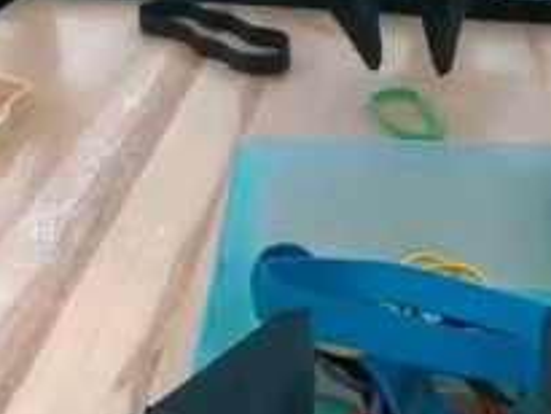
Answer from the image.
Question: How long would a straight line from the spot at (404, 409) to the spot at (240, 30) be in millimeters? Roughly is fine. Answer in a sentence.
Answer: My estimate is 421 millimetres.

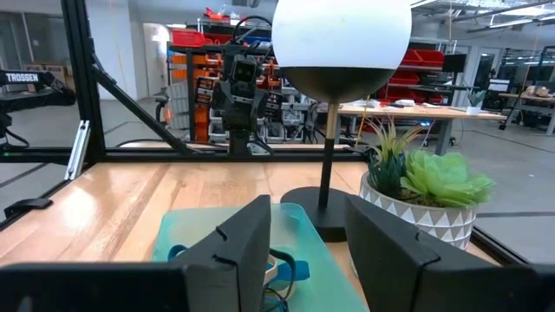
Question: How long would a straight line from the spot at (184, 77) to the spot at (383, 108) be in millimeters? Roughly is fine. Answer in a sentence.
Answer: My estimate is 1851 millimetres.

